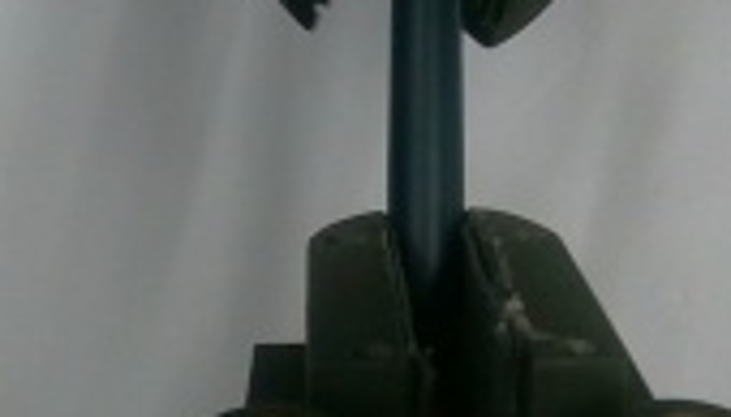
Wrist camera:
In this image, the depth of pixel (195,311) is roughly 16.4 cm.
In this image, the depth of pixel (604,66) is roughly 17.2 cm.
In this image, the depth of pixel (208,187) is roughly 16.8 cm.
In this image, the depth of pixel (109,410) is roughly 16.1 cm.
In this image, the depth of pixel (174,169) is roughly 16.8 cm.
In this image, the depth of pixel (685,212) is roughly 16.8 cm.
